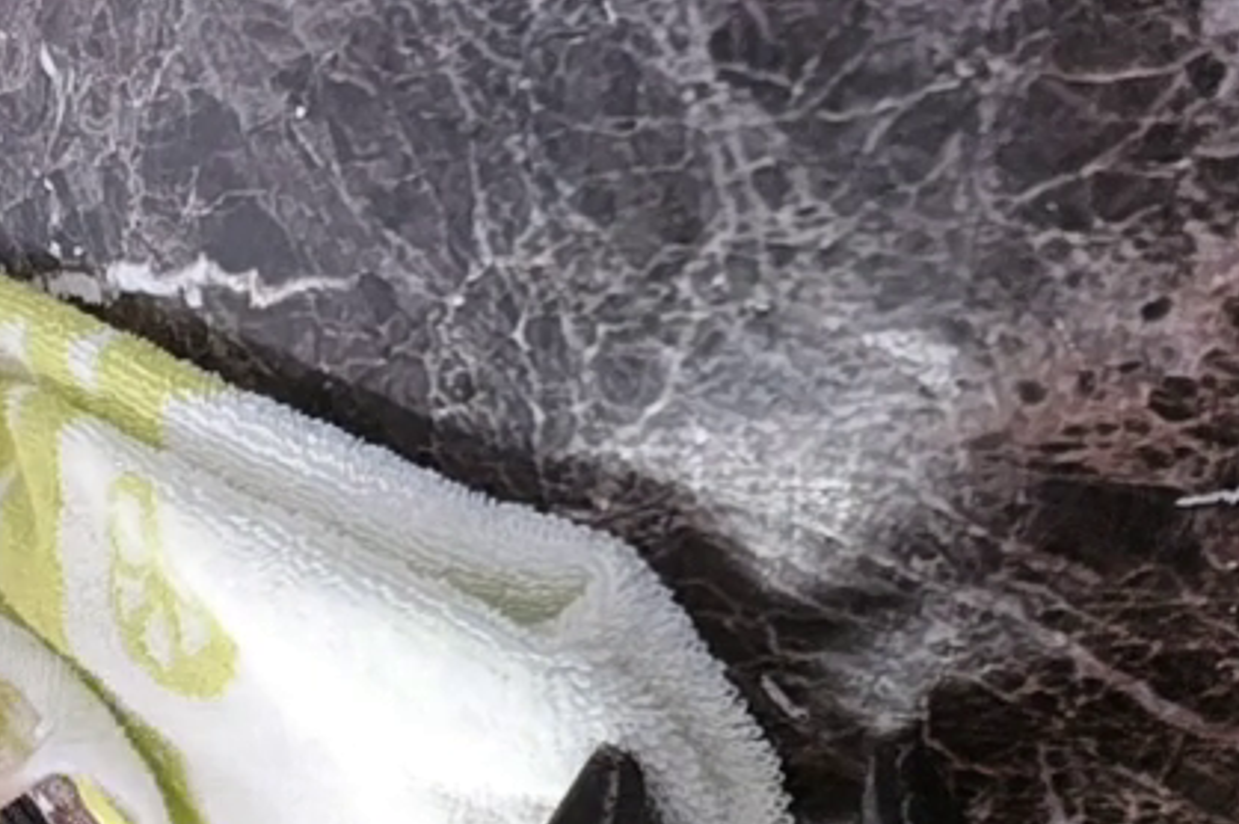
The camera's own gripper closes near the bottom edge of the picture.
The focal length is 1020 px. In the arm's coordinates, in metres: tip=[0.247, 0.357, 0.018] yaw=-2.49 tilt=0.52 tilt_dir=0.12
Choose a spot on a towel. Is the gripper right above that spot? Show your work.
Towel: pixel (327, 674)
Where the gripper would land: (755, 793)
Offset right in the image ~ -0.051 m
Offset up in the image ~ 0.004 m
Image right, in the arm's axes = (cos(yaw), sin(yaw)) = (cos(-2.49), sin(-2.49)) = (-0.795, -0.606)
Image up, in the arm's axes = (-sin(yaw), cos(yaw)) = (0.606, -0.795)
Move = offset right * image right + offset up * image up = -0.051 * (-0.795, -0.606) + 0.004 * (0.606, -0.795) = (0.043, 0.028) m
Target = tip + move = (0.247, 0.357) + (0.043, 0.028) = (0.290, 0.385) m
Length of the move = sqrt(0.043**2 + 0.028**2) = 0.051 m
Lined up (within 0.02 m)? 0.051 >= 0.02, so no
